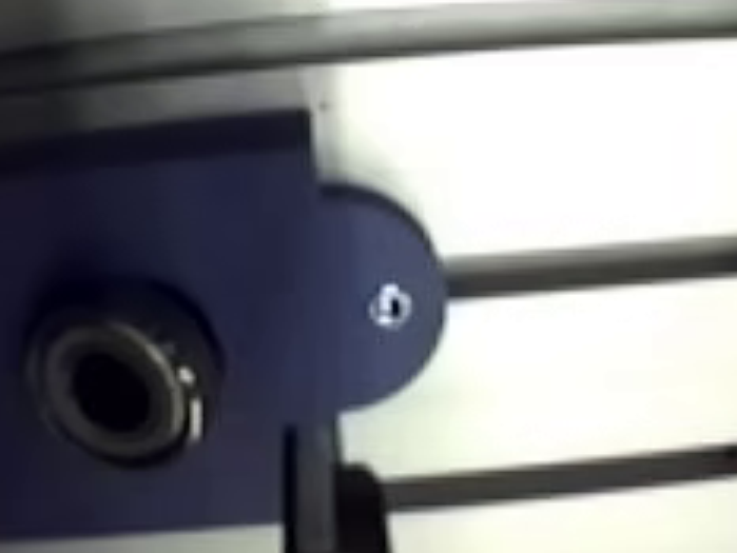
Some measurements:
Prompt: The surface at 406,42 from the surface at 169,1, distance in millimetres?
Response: ~45 millimetres.

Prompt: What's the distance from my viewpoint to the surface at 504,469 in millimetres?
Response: ~265 millimetres.

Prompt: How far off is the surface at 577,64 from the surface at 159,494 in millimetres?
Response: ~113 millimetres.

